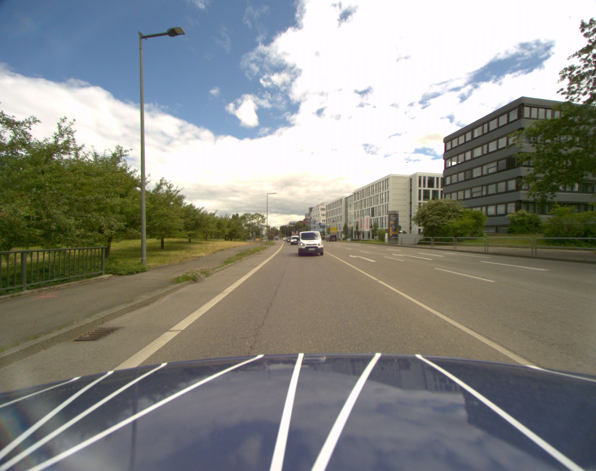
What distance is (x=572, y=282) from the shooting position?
22.7ft

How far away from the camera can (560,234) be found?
765 inches

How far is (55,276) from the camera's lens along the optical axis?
7526 millimetres

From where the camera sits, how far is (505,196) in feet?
110

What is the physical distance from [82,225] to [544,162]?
76.7ft

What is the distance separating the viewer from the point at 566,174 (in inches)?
545

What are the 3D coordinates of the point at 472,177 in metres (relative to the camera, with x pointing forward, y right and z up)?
(38.75, 29.89, 9.95)

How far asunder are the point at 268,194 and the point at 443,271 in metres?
39.4

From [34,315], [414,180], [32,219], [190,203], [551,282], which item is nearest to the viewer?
[34,315]

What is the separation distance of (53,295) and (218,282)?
4346 millimetres

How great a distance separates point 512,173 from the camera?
32354 millimetres

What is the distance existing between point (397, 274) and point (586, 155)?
1491cm

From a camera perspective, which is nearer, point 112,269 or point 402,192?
point 112,269

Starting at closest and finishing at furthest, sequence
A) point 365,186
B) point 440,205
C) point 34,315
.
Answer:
point 34,315 < point 440,205 < point 365,186

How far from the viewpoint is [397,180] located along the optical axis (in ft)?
205

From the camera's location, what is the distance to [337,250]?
24677 millimetres

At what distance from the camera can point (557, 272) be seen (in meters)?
8.61

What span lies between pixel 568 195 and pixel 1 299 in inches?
2162

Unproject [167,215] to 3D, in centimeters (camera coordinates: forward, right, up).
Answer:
(1504, -851, 128)

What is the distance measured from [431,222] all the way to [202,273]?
2610 centimetres

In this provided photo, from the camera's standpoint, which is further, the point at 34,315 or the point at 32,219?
the point at 32,219

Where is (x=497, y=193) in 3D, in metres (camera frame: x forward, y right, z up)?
(34.53, 30.60, 6.49)

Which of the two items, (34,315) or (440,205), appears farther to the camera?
(440,205)
